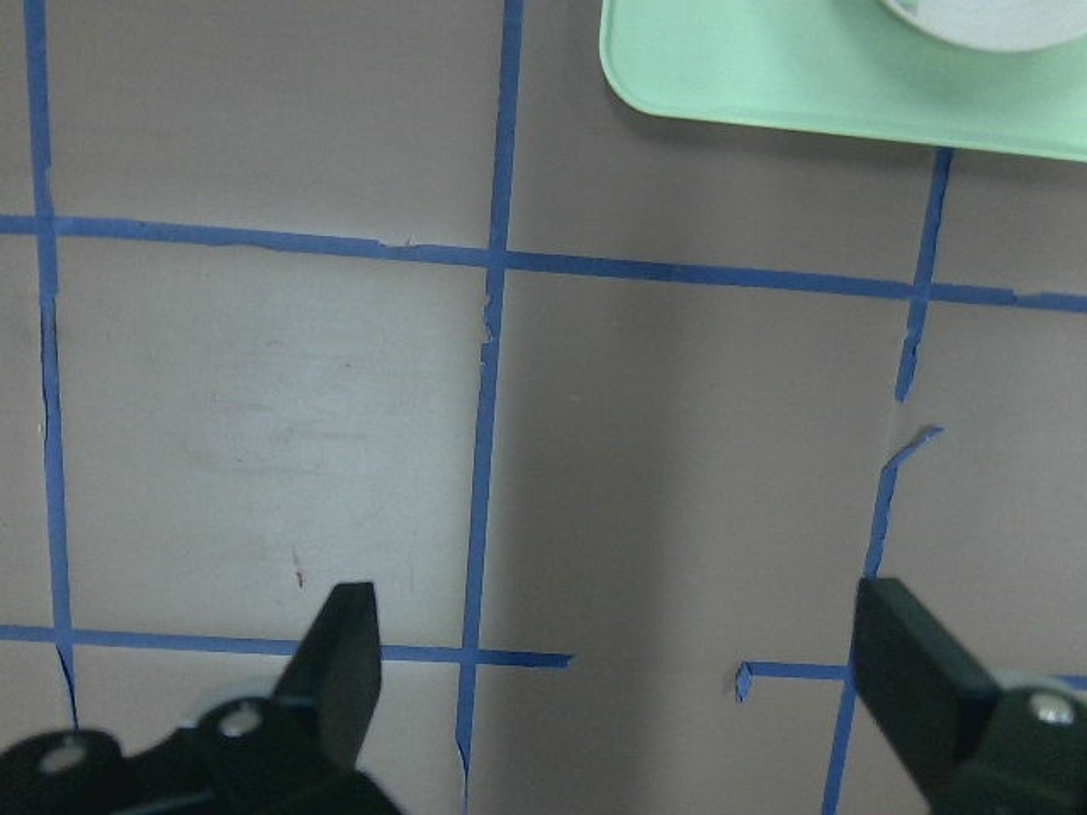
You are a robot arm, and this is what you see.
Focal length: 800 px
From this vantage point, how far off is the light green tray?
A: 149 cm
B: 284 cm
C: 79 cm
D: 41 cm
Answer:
D
